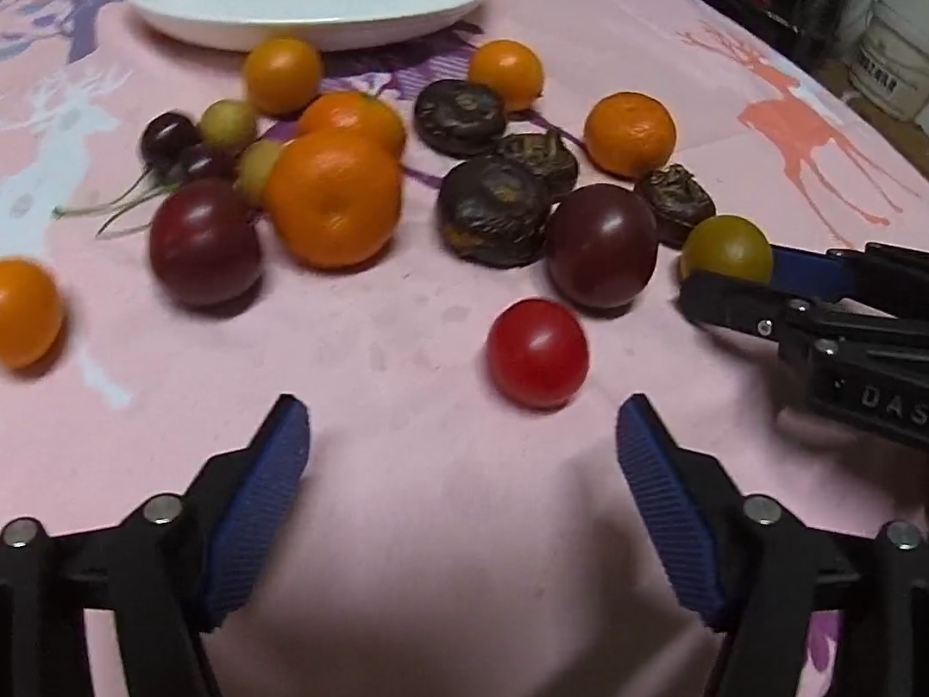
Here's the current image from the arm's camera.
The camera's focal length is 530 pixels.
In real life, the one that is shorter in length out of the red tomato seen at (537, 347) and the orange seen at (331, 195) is the red tomato.
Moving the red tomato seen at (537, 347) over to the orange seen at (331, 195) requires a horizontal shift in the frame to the left.
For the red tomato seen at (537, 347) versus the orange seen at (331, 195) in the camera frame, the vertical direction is down.
